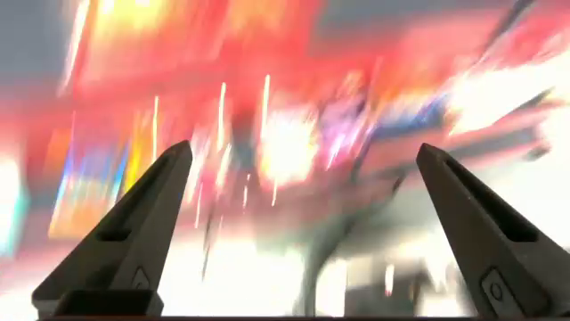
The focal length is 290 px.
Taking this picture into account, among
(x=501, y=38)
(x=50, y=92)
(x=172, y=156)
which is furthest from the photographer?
(x=501, y=38)

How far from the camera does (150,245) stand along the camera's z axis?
0.083 meters

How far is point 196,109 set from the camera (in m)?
0.237

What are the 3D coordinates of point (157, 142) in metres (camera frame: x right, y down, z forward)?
(-0.106, -0.021, 0.245)

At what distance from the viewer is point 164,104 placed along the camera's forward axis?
9.05 inches

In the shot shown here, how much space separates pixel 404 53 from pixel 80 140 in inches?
10.77

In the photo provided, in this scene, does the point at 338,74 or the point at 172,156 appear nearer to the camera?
the point at 172,156

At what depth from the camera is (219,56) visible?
220 mm

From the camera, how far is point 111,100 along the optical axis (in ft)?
0.722

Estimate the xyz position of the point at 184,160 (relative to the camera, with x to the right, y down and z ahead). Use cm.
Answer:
(-3.7, -0.3, 11.1)

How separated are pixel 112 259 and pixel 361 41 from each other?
22.9 centimetres

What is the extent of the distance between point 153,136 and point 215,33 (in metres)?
0.096

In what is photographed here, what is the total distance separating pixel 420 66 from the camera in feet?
0.856

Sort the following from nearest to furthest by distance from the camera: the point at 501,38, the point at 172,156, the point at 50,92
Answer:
the point at 172,156, the point at 50,92, the point at 501,38

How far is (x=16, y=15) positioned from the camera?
0.696 ft

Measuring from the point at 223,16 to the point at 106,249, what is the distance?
0.189 metres

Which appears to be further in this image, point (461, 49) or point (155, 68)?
point (461, 49)

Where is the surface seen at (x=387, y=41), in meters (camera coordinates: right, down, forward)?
(0.085, -0.102, 0.239)

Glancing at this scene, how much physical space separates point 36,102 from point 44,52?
3.6 cm

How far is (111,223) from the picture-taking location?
78 millimetres

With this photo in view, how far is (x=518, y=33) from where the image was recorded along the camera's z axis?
10.13 inches

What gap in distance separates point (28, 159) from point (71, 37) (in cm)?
10.2
